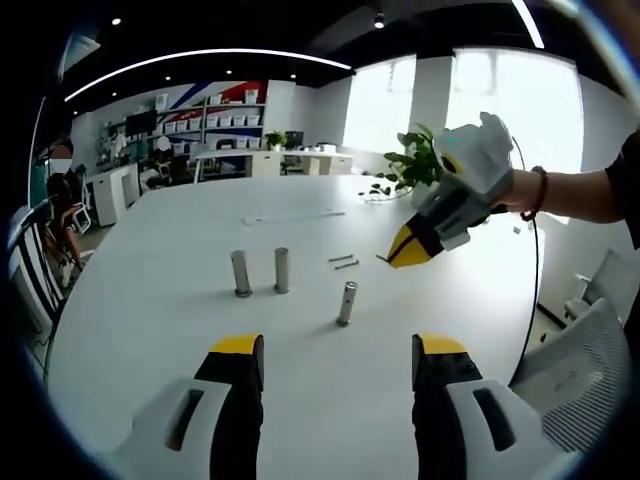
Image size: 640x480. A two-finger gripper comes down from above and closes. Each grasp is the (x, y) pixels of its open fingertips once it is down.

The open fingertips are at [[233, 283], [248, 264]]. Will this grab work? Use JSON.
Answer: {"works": true}

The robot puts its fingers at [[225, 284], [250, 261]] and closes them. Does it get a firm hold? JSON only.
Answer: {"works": true}

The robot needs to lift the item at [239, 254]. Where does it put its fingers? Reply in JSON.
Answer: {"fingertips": [[228, 276], [252, 269]]}

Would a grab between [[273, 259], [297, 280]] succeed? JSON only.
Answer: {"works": true}

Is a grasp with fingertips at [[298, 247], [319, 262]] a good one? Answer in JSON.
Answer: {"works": false, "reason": "misses"}

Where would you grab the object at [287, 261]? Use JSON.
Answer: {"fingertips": [[267, 270], [297, 270]]}

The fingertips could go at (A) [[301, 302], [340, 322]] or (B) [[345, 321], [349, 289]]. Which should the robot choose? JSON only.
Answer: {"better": "B", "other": "misses"}

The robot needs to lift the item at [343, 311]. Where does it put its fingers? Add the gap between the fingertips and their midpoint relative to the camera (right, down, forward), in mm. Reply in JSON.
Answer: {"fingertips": [[336, 301], [358, 307]], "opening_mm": 28, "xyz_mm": [17, 72, 243]}

